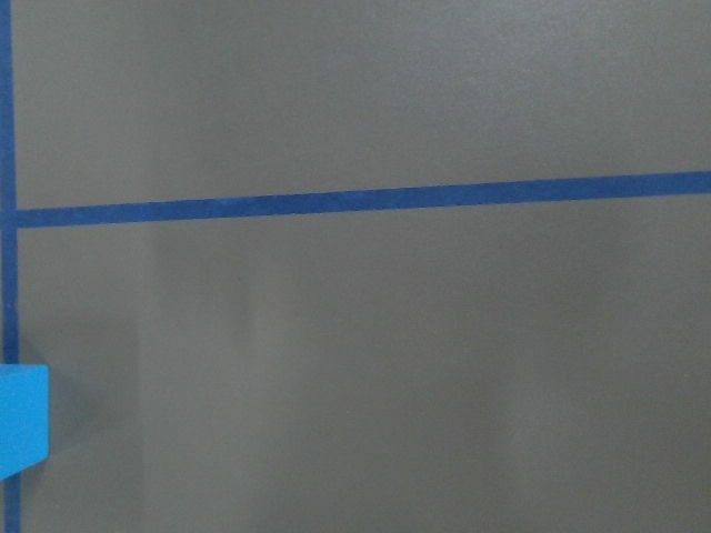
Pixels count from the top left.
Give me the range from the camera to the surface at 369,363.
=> ~24.9 cm.
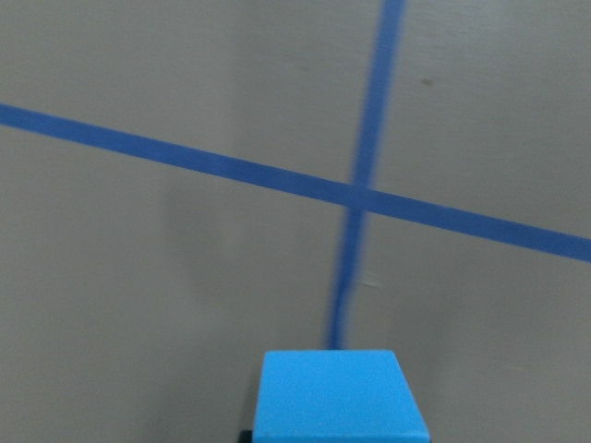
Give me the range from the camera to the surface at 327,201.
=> ~20.1 cm.
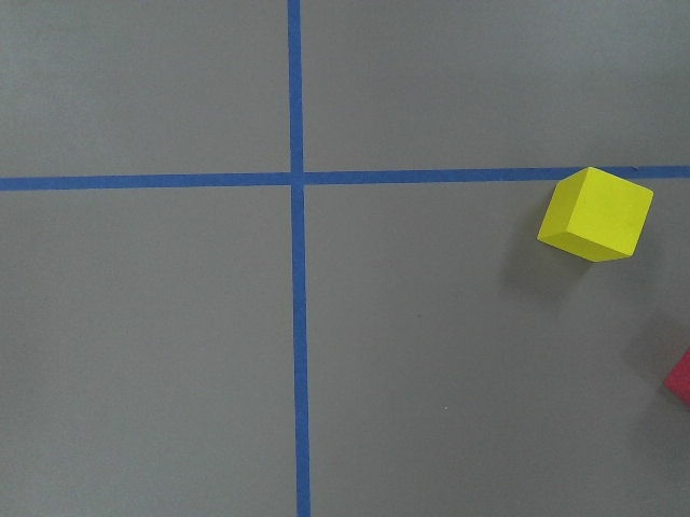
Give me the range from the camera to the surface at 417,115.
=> ~39.3 cm.
